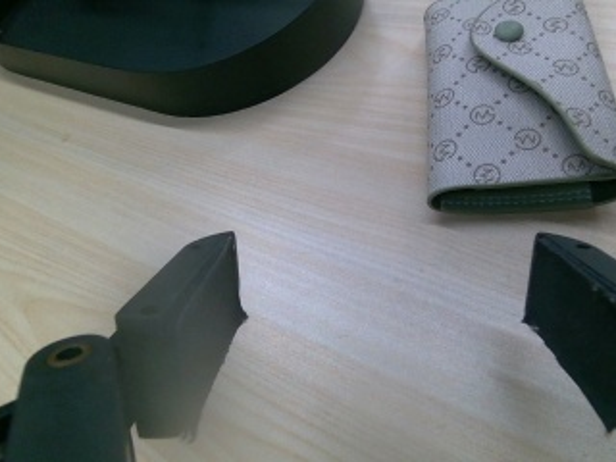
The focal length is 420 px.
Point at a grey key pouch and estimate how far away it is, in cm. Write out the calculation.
Pixel: (514, 106)
Opposite edges: (428, 106), (614, 102)
Size in pixels = sqrt((614 - 428)^2 + (106 - 102)^2) = 186 px
True size: about 6.2 cm
Depth = focal length * true size / size in pixels = 420 * 6.2 / 186 = 14.0 cm
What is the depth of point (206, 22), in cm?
25.0
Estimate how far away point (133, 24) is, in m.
0.270
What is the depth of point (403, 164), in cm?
17.0
